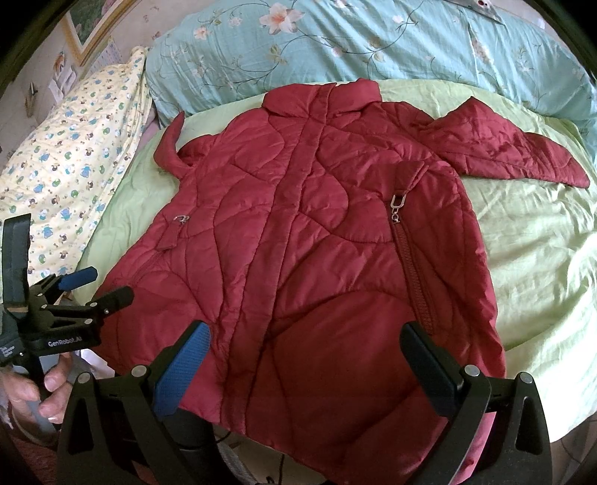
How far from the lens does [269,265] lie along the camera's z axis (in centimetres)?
22.1

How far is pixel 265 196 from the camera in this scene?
0.270 m

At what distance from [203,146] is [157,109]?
1.765 ft

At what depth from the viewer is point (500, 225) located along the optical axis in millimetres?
180

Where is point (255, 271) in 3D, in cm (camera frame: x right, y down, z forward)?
(-4.8, 1.6, 22.4)

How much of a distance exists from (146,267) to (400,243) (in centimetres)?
31.3

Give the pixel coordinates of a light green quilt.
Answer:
(537, 239)

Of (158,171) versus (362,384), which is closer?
(362,384)

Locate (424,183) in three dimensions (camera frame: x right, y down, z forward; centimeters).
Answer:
(12.3, -7.2, 20.4)

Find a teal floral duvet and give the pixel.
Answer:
(355, 41)

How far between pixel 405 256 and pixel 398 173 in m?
0.100

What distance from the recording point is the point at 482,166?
8.56 inches

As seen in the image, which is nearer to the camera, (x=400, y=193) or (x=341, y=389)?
(x=341, y=389)

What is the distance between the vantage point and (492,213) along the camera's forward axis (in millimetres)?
191

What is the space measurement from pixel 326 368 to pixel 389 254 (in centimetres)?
10.9

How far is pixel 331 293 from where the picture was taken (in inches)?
7.56

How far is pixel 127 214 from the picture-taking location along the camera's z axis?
0.382 metres

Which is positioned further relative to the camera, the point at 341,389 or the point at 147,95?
the point at 147,95

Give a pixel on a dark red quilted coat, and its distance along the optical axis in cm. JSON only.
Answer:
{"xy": [321, 239], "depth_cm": 22.1}

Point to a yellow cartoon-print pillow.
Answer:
(75, 149)

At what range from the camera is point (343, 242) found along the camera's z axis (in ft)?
0.694
